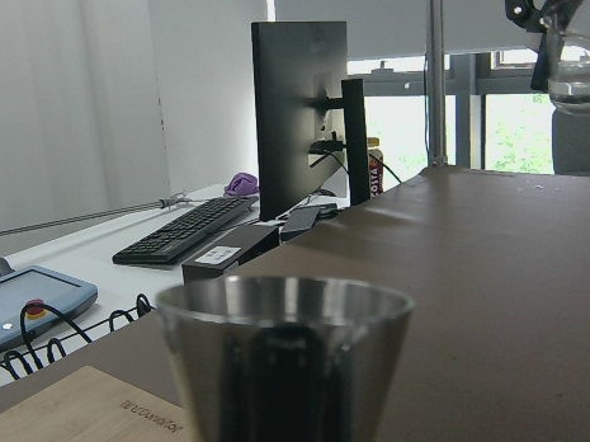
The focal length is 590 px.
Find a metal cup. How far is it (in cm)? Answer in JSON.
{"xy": [282, 361], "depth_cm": 9.4}
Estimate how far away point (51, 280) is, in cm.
107.9
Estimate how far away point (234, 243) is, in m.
1.081
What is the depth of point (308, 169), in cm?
110.8
